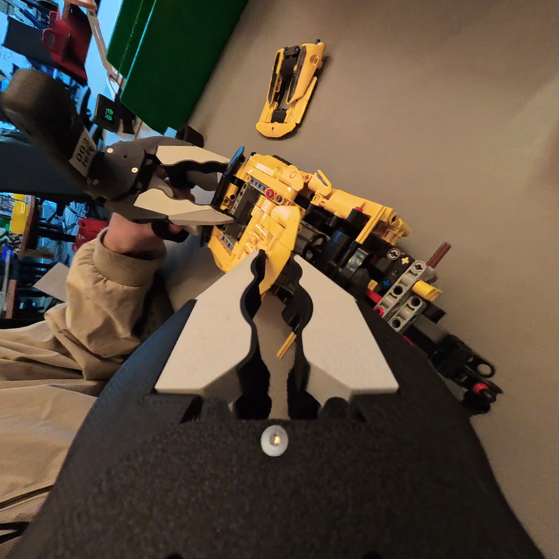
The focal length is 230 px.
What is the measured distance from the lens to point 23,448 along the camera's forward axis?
0.963ft

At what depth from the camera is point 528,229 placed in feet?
0.458

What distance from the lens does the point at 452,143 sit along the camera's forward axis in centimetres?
16.9

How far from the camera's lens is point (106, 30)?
0.969m

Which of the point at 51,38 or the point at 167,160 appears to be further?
the point at 51,38

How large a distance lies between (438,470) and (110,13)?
5.247ft

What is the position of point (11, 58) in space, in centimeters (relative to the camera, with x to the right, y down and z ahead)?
(-434.0, -358.5, 379.8)

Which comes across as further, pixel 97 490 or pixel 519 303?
pixel 519 303

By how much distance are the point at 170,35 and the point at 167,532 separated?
1.658 ft

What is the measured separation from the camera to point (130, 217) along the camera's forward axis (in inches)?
9.25

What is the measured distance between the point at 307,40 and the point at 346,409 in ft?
1.218

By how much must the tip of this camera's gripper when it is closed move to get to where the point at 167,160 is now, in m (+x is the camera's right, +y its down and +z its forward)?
(-0.119, -0.112, 0.099)

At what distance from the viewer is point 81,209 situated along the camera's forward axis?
3527mm

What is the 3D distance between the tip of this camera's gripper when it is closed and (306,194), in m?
0.063

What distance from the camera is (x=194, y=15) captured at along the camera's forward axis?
0.331 meters

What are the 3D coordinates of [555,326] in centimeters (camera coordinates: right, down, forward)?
(15.1, 2.6, 12.8)

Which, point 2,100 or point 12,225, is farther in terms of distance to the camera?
point 12,225

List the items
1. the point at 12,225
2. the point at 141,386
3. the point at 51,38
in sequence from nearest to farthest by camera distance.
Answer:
the point at 141,386 → the point at 51,38 → the point at 12,225

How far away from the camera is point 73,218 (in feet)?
11.632

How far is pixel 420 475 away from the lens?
0.146 feet

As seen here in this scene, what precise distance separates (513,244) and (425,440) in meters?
0.153

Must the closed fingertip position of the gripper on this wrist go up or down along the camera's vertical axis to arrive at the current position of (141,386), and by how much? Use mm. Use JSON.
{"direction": "down", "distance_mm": 44}

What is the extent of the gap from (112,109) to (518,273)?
0.972 metres

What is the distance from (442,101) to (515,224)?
108 mm

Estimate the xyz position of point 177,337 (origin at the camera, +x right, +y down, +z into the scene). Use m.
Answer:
(-0.034, 0.019, 0.079)

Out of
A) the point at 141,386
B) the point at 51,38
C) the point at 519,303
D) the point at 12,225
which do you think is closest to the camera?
the point at 141,386

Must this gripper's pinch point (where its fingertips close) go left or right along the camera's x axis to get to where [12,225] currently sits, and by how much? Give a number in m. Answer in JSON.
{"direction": "left", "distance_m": 2.865}
